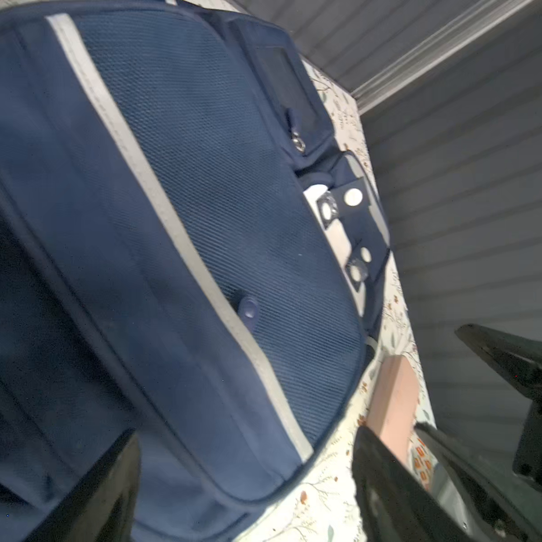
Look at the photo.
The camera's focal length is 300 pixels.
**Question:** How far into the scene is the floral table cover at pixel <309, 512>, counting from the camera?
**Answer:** around 31.8 cm

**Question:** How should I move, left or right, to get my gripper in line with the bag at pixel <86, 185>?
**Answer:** left

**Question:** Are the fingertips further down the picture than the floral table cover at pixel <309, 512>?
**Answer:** no

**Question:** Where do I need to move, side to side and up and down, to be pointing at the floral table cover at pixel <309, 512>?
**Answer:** 7.0 cm right, 26.7 cm down

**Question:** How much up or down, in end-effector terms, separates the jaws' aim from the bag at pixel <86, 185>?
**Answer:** 6.2 cm up

